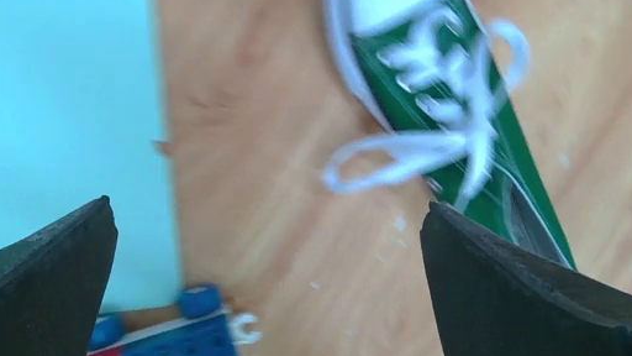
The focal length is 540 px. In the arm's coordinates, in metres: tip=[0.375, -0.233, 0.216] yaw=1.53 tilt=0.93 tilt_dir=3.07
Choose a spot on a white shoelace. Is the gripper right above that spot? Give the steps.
White shoelace: pixel (425, 150)
Going straight down, the gripper lands at: (253, 188)
Gap right in the image ≈ 0.100 m
Gap up in the image ≈ 0.025 m
Image right, in the arm's axes = (cos(yaw), sin(yaw)) = (cos(1.53), sin(1.53)) = (0.041, 0.999)
Image up, in the arm's axes = (-sin(yaw), cos(yaw)) = (-0.999, 0.041)
Move = gap right · image right + gap up · image up = 0.100 · (0.041, 0.999) + 0.025 · (-0.999, 0.041) = (-0.021, 0.101) m
Target = tip + move = (0.375, -0.233) + (-0.021, 0.101) = (0.354, -0.132) m
Distance to move = √((-0.021)² + 0.101²) = 0.103 m
Lined up (within 0.02 m)? 0.103 ≥ 0.02, so no
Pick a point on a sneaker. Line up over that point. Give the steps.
Sneaker: pixel (410, 37)
Going straight down, the gripper lands at: (253, 188)
Gap right in the image ≈ 0.092 m
Gap up in the image ≈ 0.093 m
Image right, in the arm's axes = (cos(yaw), sin(yaw)) = (cos(1.53), sin(1.53)) = (0.041, 0.999)
Image up, in the arm's axes = (-sin(yaw), cos(yaw)) = (-0.999, 0.041)
Move = gap right · image right + gap up · image up = 0.092 · (0.041, 0.999) + 0.093 · (-0.999, 0.041) = (-0.089, 0.096) m
Target = tip + move = (0.375, -0.233) + (-0.089, 0.096) = (0.286, -0.137) m
Distance to move = √((-0.089)² + 0.096²) = 0.131 m
Lined up to begin with (within 0.02 m)? 0.131 ≥ 0.02, so no
